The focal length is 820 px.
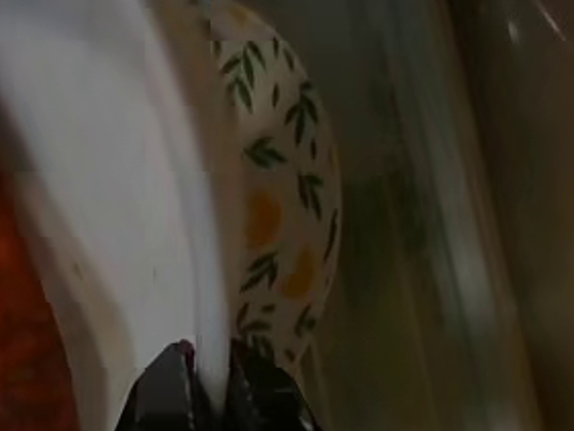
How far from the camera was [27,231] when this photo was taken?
5.35 inches

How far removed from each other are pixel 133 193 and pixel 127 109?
13mm

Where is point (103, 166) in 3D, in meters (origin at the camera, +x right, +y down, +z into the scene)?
(-0.030, -0.008, 0.131)

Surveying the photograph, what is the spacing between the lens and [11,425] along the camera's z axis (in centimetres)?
12.9

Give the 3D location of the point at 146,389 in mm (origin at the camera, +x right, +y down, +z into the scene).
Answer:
(-15, 19, 86)

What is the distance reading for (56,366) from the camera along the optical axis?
0.437 feet

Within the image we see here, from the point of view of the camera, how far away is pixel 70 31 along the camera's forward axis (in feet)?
0.412

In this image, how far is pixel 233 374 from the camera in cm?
9.0

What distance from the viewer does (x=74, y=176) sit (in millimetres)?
134

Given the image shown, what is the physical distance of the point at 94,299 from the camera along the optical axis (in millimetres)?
136

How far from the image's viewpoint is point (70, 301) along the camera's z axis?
13.7cm

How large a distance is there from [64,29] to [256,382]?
0.068 m

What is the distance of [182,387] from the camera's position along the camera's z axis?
87 millimetres

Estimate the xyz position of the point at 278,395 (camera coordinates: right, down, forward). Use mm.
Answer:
(-1, 19, 86)
